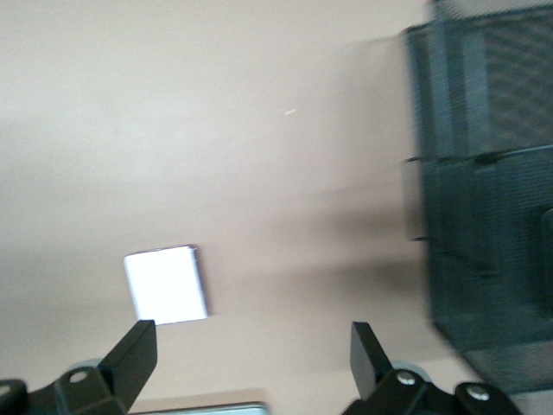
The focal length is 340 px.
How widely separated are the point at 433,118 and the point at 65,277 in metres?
0.430

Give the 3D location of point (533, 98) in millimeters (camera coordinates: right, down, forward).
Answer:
(272, -117, 353)

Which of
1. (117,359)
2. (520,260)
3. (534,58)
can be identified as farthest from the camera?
(534,58)

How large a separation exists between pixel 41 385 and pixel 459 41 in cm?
61.6

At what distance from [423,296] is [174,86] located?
0.362 m

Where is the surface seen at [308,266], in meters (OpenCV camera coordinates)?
(0.033, 0.065, 0.378)

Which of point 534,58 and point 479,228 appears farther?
point 534,58

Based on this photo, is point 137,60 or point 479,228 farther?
point 137,60

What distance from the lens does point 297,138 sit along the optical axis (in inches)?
14.27

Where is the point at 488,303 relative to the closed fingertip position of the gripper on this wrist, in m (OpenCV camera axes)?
(0.173, 0.013, 0.093)

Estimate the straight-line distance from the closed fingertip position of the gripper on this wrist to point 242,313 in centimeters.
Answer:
23.3

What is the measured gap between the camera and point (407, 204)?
36.7 cm

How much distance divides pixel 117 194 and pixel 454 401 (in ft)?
1.201

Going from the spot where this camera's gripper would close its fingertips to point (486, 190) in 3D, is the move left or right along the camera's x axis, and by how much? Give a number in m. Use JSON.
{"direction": "right", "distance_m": 0.159}

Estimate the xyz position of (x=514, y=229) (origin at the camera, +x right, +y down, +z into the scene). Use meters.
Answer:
(0.170, 0.015, 0.239)

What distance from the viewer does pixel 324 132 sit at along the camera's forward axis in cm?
36.1

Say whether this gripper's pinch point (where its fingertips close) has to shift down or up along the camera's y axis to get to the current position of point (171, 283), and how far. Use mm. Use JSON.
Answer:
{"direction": "down", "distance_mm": 25}

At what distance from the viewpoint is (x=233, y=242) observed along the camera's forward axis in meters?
0.377

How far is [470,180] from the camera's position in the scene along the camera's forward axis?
9.91 inches

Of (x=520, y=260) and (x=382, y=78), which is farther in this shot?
(x=382, y=78)

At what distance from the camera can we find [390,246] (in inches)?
14.68

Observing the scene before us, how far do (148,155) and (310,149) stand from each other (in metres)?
0.178

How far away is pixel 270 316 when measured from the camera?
38.6cm

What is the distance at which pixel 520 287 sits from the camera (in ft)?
0.804

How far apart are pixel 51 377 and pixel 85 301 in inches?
4.24

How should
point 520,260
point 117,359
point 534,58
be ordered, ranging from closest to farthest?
point 117,359 < point 520,260 < point 534,58

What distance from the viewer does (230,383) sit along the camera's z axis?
1.304 ft
